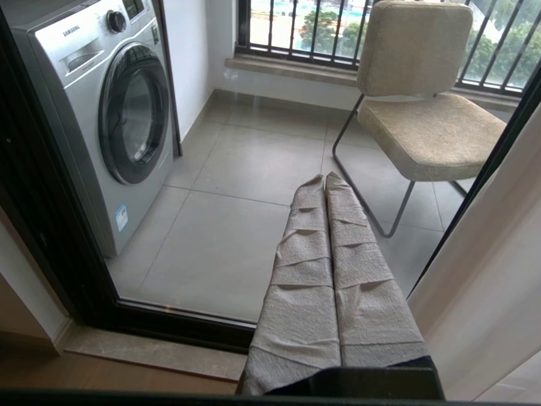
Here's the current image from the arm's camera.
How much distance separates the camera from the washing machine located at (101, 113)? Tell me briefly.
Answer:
In camera coordinates, the washing machine located at (101, 113) has a depth of 102.3 centimeters.
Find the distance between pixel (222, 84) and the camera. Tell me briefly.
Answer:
The distance between the lens and pixel (222, 84) is 207.5 centimeters.
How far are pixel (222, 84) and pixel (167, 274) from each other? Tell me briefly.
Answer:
Pixel (222, 84) and pixel (167, 274) sit about 118.9 centimeters from each other.
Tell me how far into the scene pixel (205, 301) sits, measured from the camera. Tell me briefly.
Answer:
From the lens, pixel (205, 301) is about 127.3 centimeters away.
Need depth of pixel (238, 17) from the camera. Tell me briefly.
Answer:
Pixel (238, 17) sits 190.9 centimeters from the camera.
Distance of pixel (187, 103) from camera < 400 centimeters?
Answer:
Yes
